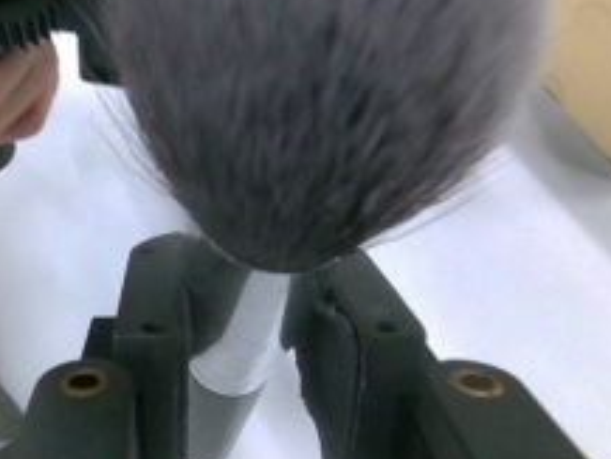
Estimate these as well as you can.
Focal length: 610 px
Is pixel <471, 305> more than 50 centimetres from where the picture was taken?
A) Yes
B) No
B)
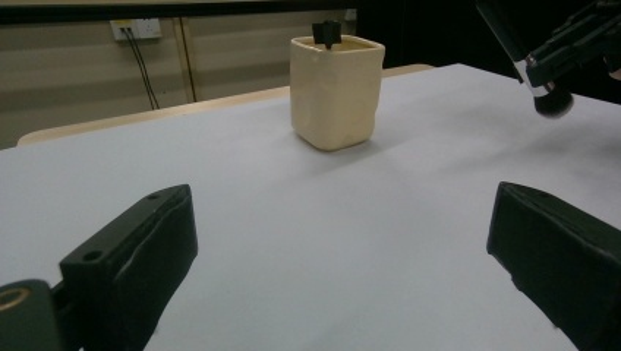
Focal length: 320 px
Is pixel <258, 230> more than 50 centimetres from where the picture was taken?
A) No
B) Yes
A)
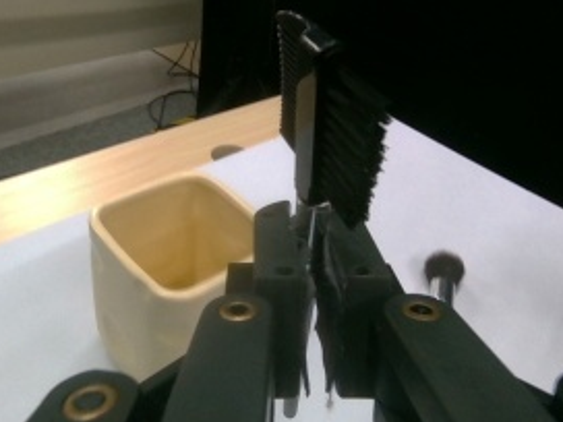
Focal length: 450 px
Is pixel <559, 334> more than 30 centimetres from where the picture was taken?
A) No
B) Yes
B)
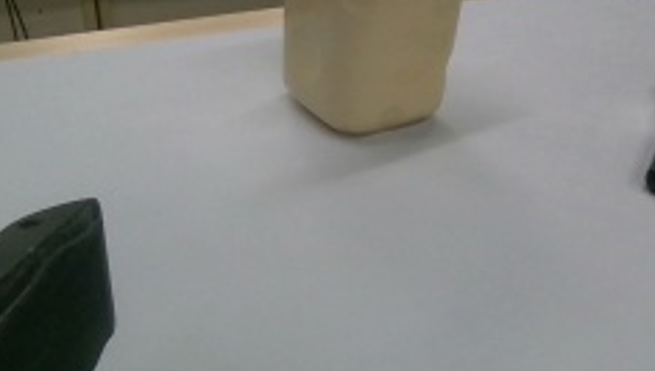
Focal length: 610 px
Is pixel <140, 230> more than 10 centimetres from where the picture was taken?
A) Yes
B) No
A)
